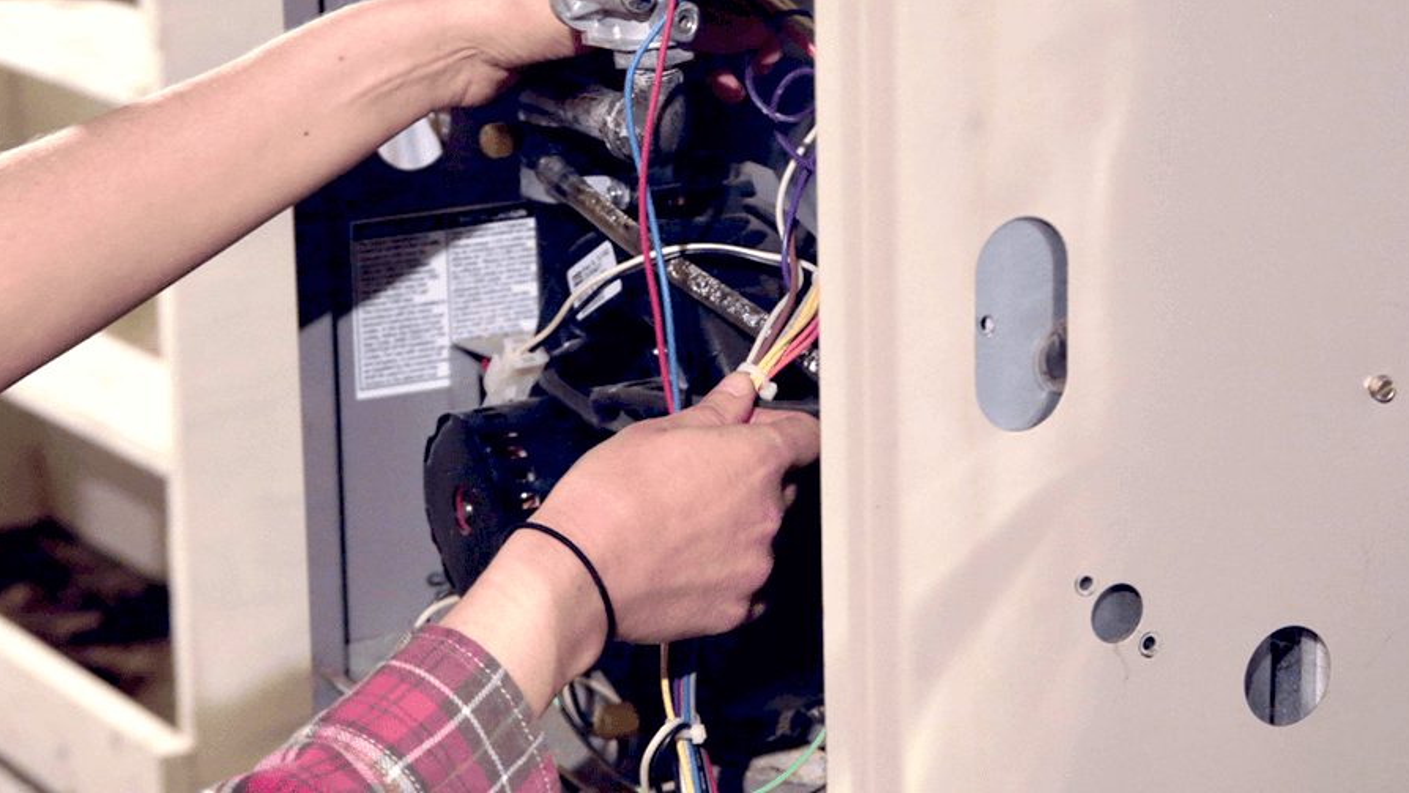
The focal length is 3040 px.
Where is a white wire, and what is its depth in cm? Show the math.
Pixel: (637, 264)
Edge pixels: (524, 342), (810, 264)
Apparent size = sqrt((810 - 524)^2 + (342 - 264)^2) = 296 px
Real size: about 14.5 cm
Depth = focal length * real size / apparent size = 3040 * 14.5 / 296 = 148.9 cm
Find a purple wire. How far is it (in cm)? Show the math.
Pixel: (790, 218)
Edge pixels: (784, 289), (810, 150)
Apparent size = sqrt((810 - 784)^2 + (289 - 150)^2) = 141 px
Real size: about 6.3 cm
Depth = focal length * real size / apparent size = 3040 * 6.3 / 141 = 135.8 cm
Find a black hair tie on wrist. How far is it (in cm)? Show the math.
Pixel: (587, 568)
Edge pixels: (530, 521), (618, 639)
Apparent size = sqrt((618 - 530)^2 + (639 - 521)^2) = 147 px
Real size: about 5.8 cm
Depth = focal length * real size / apparent size = 3040 * 5.8 / 147 = 119.9 cm
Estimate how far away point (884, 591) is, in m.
1.116
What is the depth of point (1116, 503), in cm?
114.7
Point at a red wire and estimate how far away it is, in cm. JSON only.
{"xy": [650, 137], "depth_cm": 125.4}
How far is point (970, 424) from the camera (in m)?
1.122
